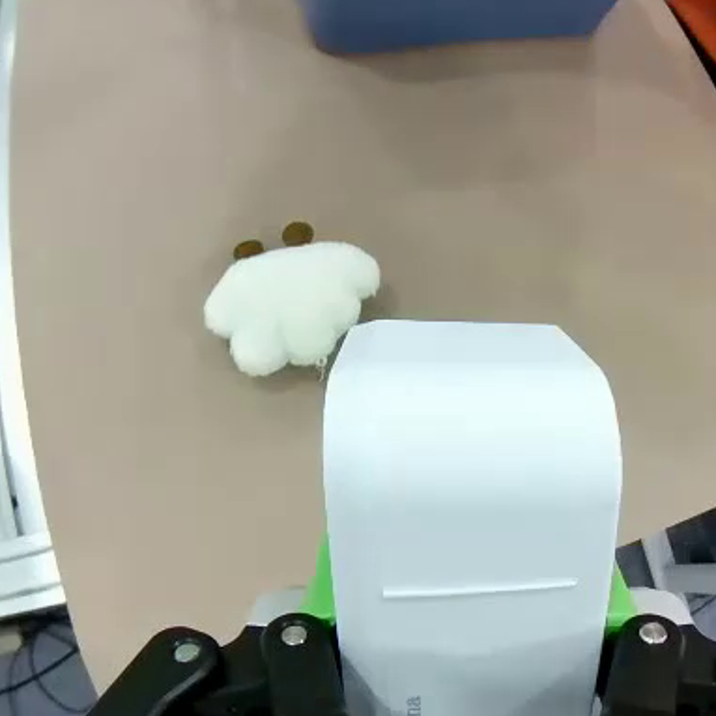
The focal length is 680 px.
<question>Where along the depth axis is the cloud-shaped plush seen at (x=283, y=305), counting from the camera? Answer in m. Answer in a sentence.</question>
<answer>The z-distance from the camera to the cloud-shaped plush seen at (x=283, y=305) is 0.382 m.</answer>
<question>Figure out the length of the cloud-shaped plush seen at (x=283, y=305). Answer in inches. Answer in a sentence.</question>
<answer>The true length of the cloud-shaped plush seen at (x=283, y=305), not its pixel size, is 4.1 in.</answer>
